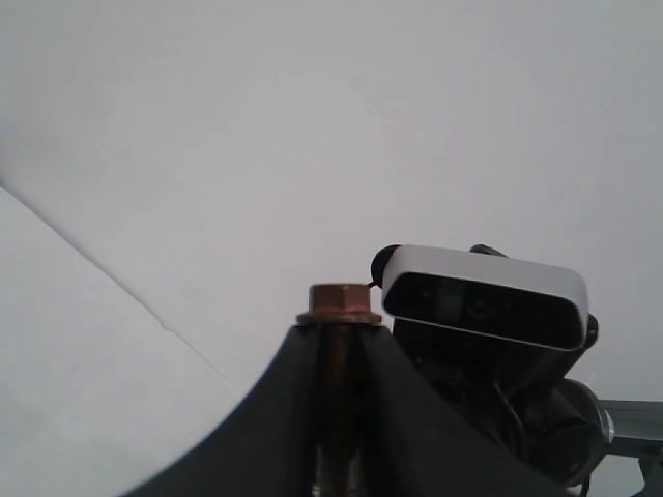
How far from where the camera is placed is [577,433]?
0.702 feet

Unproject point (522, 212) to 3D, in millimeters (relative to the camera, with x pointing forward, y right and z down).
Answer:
(663, 246, -18)

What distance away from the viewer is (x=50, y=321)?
56.7 cm

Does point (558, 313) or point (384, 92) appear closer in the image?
point (558, 313)

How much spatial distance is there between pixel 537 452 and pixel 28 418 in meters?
0.44

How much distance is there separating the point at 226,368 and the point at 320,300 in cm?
65.9

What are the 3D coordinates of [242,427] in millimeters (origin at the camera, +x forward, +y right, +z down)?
(75, -13, 29)

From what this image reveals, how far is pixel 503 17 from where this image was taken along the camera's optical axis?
621 millimetres

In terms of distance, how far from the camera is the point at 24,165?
690mm

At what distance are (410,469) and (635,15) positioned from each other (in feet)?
2.33

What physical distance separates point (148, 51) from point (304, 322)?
63.2 centimetres

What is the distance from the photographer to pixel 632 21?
0.61 m

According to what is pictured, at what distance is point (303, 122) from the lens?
657mm

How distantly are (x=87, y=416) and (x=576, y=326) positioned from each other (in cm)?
48.7

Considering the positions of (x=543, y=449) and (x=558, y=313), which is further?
(x=543, y=449)

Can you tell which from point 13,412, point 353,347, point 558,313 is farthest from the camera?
point 13,412

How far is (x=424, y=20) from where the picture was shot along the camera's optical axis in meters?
0.63

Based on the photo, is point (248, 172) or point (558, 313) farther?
point (248, 172)

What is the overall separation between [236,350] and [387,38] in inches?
18.25

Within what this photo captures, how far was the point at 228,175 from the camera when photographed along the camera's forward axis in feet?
2.22

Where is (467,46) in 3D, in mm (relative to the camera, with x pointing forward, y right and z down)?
(630, 166, -221)

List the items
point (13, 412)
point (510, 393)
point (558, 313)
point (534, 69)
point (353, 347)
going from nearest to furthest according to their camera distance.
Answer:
point (353, 347), point (558, 313), point (510, 393), point (13, 412), point (534, 69)

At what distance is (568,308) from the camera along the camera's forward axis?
0.17 m
